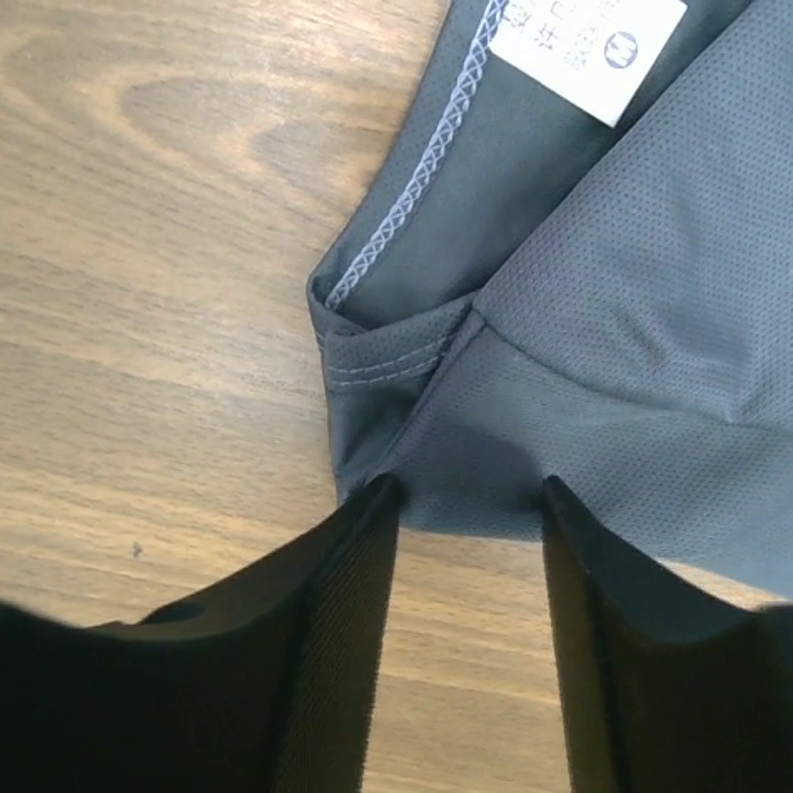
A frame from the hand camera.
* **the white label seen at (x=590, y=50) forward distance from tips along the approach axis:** 2 in
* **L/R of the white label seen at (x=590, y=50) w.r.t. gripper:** right
